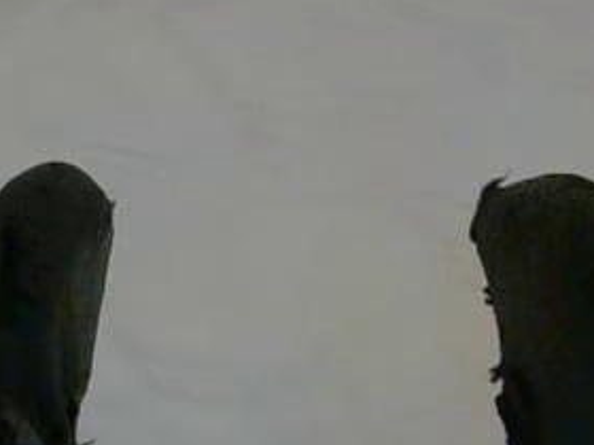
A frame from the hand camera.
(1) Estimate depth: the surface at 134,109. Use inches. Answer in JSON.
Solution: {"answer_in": 14.2}
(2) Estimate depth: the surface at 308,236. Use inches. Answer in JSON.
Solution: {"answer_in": 12.5}
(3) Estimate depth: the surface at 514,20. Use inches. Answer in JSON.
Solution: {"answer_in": 15.8}
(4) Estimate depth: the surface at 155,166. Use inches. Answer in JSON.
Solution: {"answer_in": 13.4}
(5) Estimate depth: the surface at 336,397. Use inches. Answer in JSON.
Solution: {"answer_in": 11.0}
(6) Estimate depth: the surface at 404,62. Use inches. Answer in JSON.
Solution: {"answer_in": 15.1}
